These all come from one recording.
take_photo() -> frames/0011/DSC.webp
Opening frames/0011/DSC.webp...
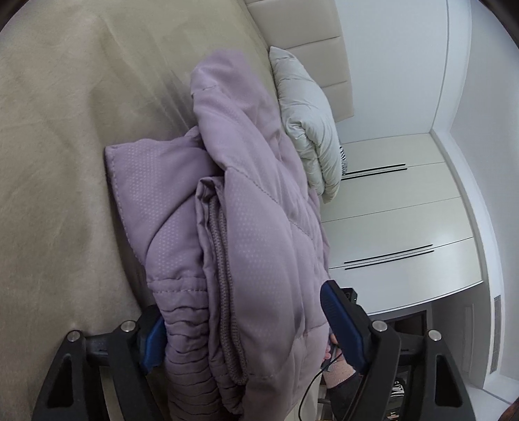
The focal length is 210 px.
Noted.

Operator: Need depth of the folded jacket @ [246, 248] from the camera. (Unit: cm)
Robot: approx. 8 cm
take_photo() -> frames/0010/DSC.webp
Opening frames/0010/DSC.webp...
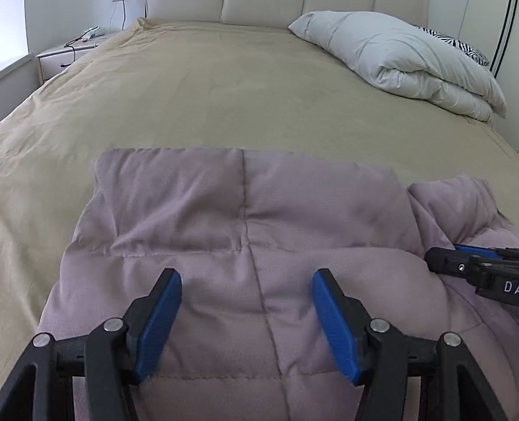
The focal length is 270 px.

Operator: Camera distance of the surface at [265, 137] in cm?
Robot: approx. 37 cm
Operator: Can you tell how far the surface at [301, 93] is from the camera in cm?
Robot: approx. 54 cm
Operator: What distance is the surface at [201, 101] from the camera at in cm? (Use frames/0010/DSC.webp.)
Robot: approx. 43 cm
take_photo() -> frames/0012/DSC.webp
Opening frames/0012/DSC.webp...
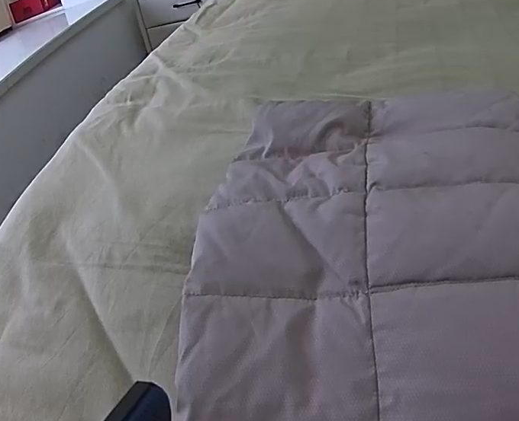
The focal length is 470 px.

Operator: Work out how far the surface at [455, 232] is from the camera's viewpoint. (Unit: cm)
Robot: approx. 23 cm
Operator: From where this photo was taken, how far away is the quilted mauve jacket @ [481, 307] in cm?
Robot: approx. 20 cm
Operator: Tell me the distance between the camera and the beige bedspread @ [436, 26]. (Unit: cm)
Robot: approx. 71 cm
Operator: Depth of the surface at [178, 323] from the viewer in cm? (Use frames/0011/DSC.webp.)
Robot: approx. 8 cm
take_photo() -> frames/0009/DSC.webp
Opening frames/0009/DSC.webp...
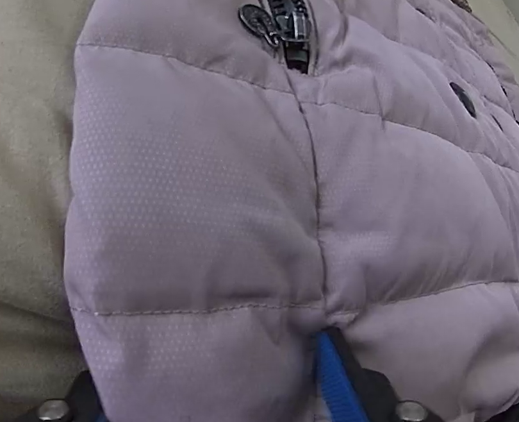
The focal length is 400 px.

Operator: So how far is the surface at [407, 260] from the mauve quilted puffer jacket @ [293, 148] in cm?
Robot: approx. 6 cm
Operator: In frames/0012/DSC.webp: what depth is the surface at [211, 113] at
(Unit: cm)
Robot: approx. 57 cm
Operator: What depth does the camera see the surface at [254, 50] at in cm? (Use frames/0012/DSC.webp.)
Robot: approx. 73 cm
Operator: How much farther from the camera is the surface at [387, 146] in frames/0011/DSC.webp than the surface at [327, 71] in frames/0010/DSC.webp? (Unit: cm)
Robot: 139 cm
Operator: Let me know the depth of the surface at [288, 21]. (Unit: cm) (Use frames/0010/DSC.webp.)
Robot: approx. 120 cm
